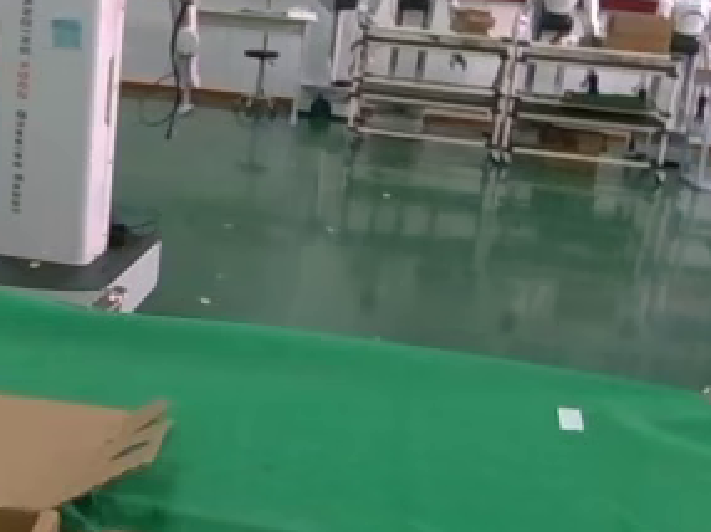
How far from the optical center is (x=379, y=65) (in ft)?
21.072

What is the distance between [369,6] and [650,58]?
5.711 feet

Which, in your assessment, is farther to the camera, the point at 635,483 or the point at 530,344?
the point at 530,344

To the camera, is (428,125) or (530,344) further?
(428,125)

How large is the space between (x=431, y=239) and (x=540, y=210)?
0.989 m

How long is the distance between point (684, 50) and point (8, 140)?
15.492ft

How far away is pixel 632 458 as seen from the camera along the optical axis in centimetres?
68.3

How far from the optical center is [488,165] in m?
6.095

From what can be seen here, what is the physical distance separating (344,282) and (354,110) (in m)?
2.907

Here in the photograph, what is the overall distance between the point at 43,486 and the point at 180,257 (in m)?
3.261

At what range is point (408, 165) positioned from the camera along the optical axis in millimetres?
5767

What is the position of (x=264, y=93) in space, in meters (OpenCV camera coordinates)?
(-0.644, -1.214, 6.816)

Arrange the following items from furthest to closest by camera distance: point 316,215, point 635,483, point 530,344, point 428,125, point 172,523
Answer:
point 428,125 > point 316,215 > point 530,344 > point 635,483 > point 172,523

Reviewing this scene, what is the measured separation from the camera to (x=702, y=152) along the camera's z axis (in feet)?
20.390

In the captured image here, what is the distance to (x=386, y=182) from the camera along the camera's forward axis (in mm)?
5305

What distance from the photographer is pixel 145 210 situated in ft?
13.833

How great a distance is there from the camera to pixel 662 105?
6.293 metres

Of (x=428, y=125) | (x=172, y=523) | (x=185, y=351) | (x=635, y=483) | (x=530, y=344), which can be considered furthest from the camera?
(x=428, y=125)

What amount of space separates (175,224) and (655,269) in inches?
80.29

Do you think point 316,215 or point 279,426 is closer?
point 279,426

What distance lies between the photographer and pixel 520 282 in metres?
3.977

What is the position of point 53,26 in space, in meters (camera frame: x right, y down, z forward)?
(-0.759, -0.607, 2.367)

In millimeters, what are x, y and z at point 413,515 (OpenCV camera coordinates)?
(32, 142, 569)
